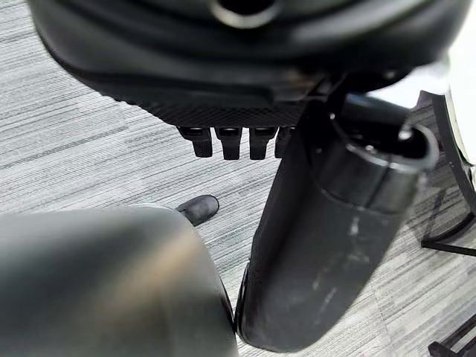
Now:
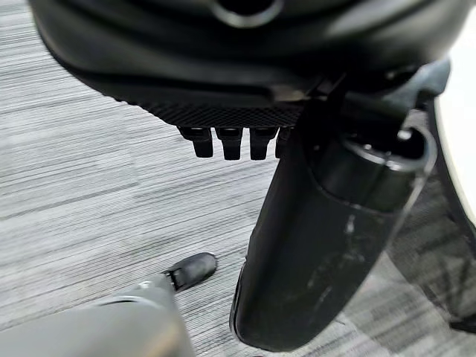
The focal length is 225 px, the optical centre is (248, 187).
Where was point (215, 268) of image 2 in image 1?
[217, 208]
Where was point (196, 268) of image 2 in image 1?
[200, 208]
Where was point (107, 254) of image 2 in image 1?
[111, 201]
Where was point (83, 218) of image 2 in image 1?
[79, 167]
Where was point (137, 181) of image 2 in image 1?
[128, 126]
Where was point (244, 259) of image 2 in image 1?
[243, 199]
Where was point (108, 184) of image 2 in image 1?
[98, 130]
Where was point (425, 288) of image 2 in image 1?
hidden
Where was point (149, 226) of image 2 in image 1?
[149, 172]
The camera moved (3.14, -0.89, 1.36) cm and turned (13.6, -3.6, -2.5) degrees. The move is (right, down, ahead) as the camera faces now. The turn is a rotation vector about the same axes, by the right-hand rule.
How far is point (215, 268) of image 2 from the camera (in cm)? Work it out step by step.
Match in image 1: (217, 208)
Lens distortion: small
Corrected for the turn = (217, 208) rotated by (-13.6, 3.6, 2.5) degrees = (228, 263)
Parallax in x = 228 - 215 = 13 px
Pixels from centre = 228 - 248 = -20 px
Depth = (focal length * move right - pixels from centre * move ahead) / parallax = (225 * 3.14 - (-20) * 1.36) / 13 = (706.5 - (-27.2)) / 13 = 733.7 / 13 = 56.4 cm
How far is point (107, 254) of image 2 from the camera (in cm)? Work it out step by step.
Match in image 1: (111, 201)
Lens distortion: small
Corrected for the turn = (111, 201) rotated by (-13.6, 3.6, 2.5) degrees = (123, 249)
Parallax in x = 123 - 107 = 16 px
Pixels from centre = 123 - 248 = -125 px
Depth = (focal length * move right - pixels from centre * move ahead) / parallax = (225 * 3.14 - (-125) * 1.36) / 16 = (706.5 - (-170)) / 16 = 876.5 / 16 = 54.8 cm
